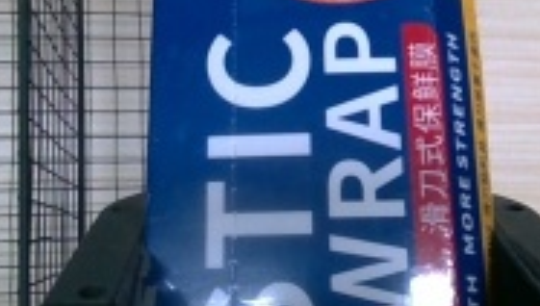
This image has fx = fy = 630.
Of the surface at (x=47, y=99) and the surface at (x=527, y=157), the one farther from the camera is the surface at (x=527, y=157).
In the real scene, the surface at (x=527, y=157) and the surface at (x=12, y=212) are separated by 12 in, point to point.
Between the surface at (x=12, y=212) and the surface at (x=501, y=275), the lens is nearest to the surface at (x=501, y=275).
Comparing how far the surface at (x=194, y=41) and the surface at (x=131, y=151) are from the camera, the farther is the surface at (x=131, y=151).
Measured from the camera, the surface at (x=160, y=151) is 3 in away.
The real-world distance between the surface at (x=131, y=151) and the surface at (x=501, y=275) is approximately 11 in.
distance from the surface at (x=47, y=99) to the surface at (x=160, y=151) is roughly 10 in
